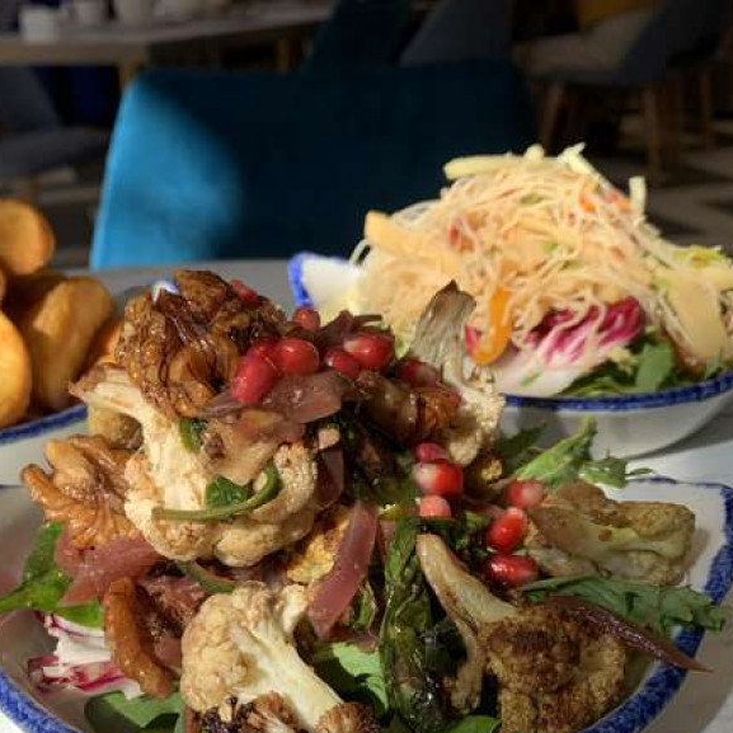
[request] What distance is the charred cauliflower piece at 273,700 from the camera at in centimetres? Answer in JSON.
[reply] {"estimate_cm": 39.2}
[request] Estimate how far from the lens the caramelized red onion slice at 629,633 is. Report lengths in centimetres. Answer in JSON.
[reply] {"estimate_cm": 41.0}
